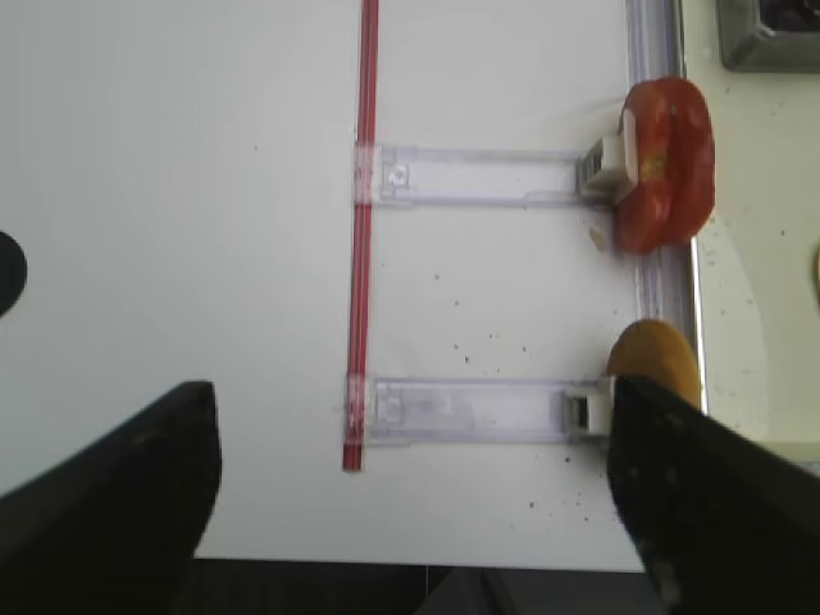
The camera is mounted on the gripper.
- sideways alignment to the tomato slices at x=668, y=160: 0.131 metres to the right.
- forward TCP travel left to the tomato slices at x=668, y=160: 0.214 metres.
